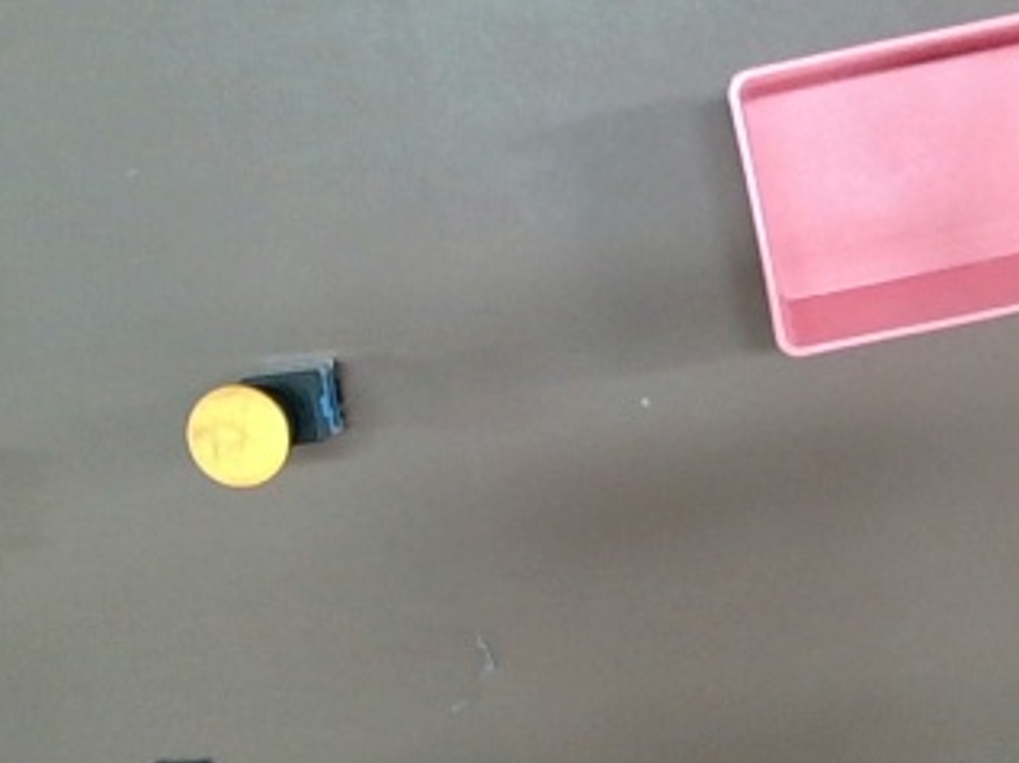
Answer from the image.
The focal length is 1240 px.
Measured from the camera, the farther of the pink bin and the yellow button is the pink bin.
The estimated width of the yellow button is 3.9 centimetres.
